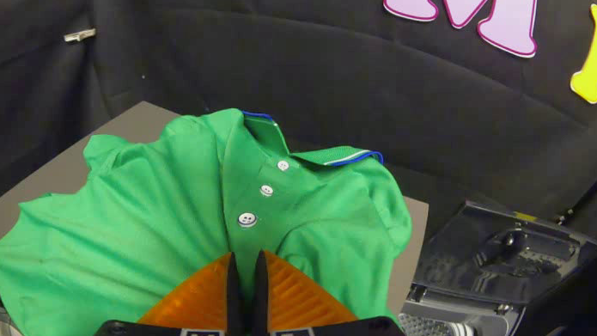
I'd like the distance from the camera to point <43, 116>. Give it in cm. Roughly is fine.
71 cm
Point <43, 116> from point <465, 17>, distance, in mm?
1354 mm
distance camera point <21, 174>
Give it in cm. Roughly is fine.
72 cm
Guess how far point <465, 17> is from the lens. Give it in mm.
442 mm
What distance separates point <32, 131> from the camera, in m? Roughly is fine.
0.69 m
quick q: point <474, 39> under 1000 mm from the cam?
yes
